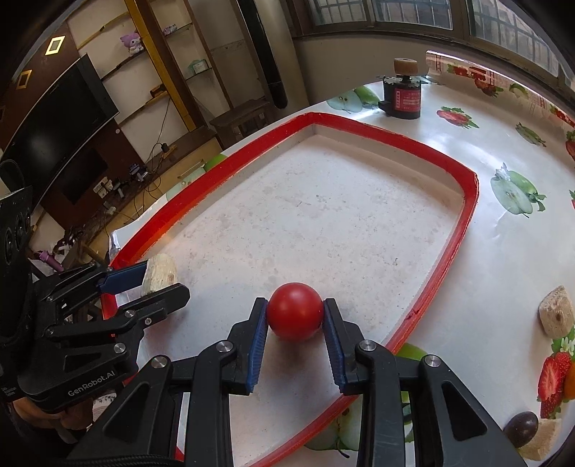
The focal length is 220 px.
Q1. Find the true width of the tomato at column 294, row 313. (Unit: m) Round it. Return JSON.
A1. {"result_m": 0.03}

